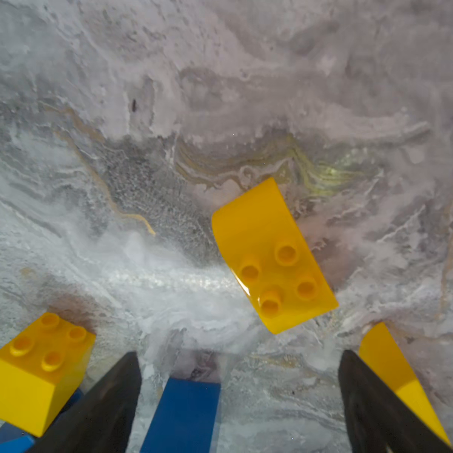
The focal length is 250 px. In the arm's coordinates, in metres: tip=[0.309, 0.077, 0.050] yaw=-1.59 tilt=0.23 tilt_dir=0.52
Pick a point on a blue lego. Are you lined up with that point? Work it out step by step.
Blue lego: pixel (182, 411)
Going straight down, the gripper lands at: (243, 303)
Error right in the picture ≈ -0.030 m
Error up in the picture ≈ -0.053 m
Picture right, in the arm's axes = (cos(yaw), sin(yaw)) = (cos(-1.59), sin(-1.59)) = (-0.019, -1.000)
Picture up, in the arm's axes = (-sin(yaw), cos(yaw)) = (1.000, -0.019)
Move = error right × picture right + error up × picture up = -0.030 × (-0.019, -1.000) + (-0.053) × (1.000, -0.019) = (-0.052, 0.031) m
Goal = tip + move = (0.309, 0.077) + (-0.052, 0.031) = (0.257, 0.108) m
Length of the move = √((-0.052)² + 0.031²) = 0.061 m
Lined up (within 0.02 m)? 0.061 ≥ 0.02, so no
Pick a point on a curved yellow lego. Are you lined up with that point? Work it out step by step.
Curved yellow lego: pixel (273, 259)
Going straight down, the gripper lands at: (243, 303)
Error right in the picture ≈ 0.014 m
Error up in the picture ≈ 0.033 m
Picture right, in the arm's axes = (cos(yaw), sin(yaw)) = (cos(-1.59), sin(-1.59)) = (-0.019, -1.000)
Picture up, in the arm's axes = (-sin(yaw), cos(yaw)) = (1.000, -0.019)
Move = error right × picture right + error up × picture up = 0.014 × (-0.019, -1.000) + 0.033 × (1.000, -0.019) = (0.033, -0.015) m
Goal = tip + move = (0.309, 0.077) + (0.033, -0.015) = (0.342, 0.062) m
Length of the move = √(0.033² + (-0.015)²) = 0.036 m
Lined up (within 0.02 m)? 0.036 ≥ 0.02, so no
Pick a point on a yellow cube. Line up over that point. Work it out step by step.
Yellow cube: pixel (37, 372)
Going straight down, the gripper lands at: (243, 303)
Error right in the picture ≈ -0.095 m
Error up in the picture ≈ -0.023 m
Picture right, in the arm's axes = (cos(yaw), sin(yaw)) = (cos(-1.59), sin(-1.59)) = (-0.019, -1.000)
Picture up, in the arm's axes = (-sin(yaw), cos(yaw)) = (1.000, -0.019)
Move = error right × picture right + error up × picture up = -0.095 × (-0.019, -1.000) + (-0.023) × (1.000, -0.019) = (-0.021, 0.095) m
Goal = tip + move = (0.309, 0.077) + (-0.021, 0.095) = (0.288, 0.172) m
Length of the move = √((-0.021)² + 0.095²) = 0.097 m
Lined up before the move (within 0.02 m)? 0.097 ≥ 0.02, so no
